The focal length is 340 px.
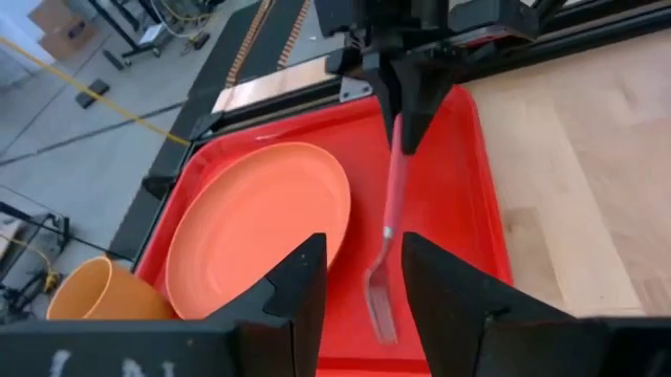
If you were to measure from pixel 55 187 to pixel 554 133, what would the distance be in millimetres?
3791

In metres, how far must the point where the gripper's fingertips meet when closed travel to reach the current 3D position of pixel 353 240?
0.261

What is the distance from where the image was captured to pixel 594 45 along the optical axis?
39.0 cm

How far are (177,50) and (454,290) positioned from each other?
14.794ft

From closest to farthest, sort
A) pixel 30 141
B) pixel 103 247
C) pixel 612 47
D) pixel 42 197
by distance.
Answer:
pixel 612 47 → pixel 103 247 → pixel 42 197 → pixel 30 141

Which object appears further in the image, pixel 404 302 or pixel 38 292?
pixel 38 292

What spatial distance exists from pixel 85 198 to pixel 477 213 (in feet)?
10.200

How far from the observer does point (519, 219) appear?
0.313m

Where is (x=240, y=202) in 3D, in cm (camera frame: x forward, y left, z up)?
(46.5, 13.4, -1.5)

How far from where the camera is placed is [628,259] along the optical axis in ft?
0.858

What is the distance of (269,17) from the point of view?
10.825 ft

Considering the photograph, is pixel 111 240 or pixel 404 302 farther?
pixel 111 240

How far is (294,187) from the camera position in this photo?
0.440 metres

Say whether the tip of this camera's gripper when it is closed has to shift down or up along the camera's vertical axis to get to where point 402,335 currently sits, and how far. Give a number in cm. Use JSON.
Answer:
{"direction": "down", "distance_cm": 10.5}

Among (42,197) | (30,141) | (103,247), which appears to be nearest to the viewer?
(103,247)

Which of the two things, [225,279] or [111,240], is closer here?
[225,279]

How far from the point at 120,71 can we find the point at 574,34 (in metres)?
5.151

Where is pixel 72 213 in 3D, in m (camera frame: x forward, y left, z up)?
(2.560, 2.023, -0.161)

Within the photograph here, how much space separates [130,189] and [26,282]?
84.4cm

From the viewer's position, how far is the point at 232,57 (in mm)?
3080

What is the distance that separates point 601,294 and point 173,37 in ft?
16.374

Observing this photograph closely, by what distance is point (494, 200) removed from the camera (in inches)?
12.16

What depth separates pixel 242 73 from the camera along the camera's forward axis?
9.065 ft

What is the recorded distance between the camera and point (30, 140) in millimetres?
4040

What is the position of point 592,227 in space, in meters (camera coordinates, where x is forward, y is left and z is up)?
(0.284, -0.215, -0.030)

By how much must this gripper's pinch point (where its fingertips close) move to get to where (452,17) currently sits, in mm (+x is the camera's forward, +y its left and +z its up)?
(107, -63, 131)

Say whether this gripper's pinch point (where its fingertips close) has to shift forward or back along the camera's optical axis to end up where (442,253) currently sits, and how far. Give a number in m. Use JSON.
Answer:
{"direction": "back", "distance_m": 0.023}
